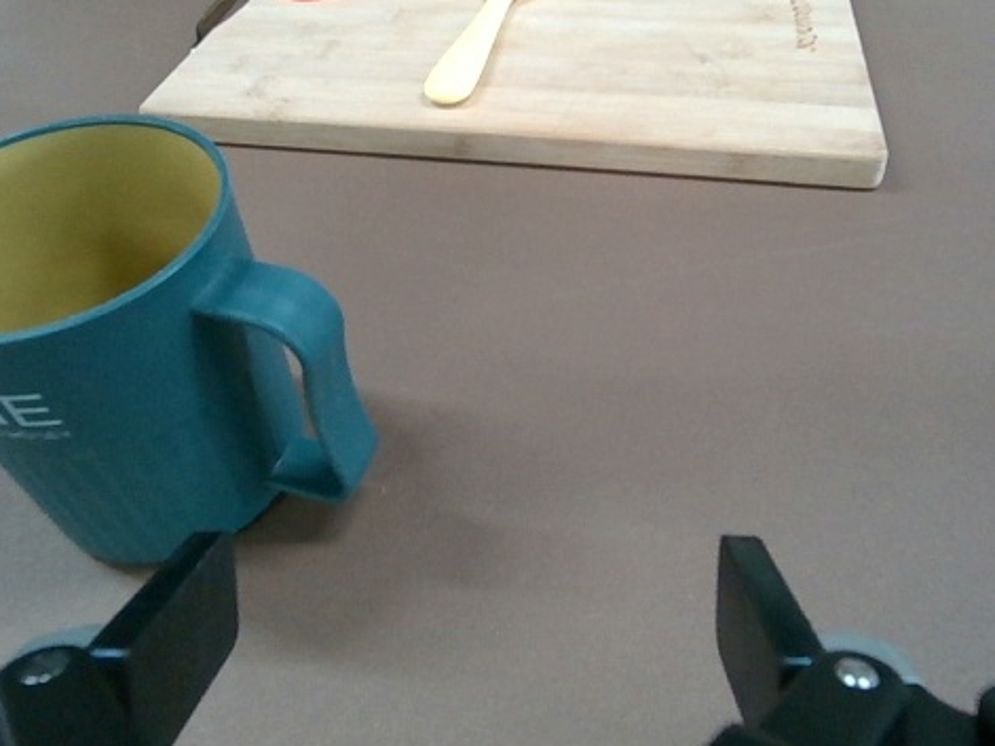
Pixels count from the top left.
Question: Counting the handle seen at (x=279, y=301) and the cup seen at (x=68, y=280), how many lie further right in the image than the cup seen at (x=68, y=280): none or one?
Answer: one

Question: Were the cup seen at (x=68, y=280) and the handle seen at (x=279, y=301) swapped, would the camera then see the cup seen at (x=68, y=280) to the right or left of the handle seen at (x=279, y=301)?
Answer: right

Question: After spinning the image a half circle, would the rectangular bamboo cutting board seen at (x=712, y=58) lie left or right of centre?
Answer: left

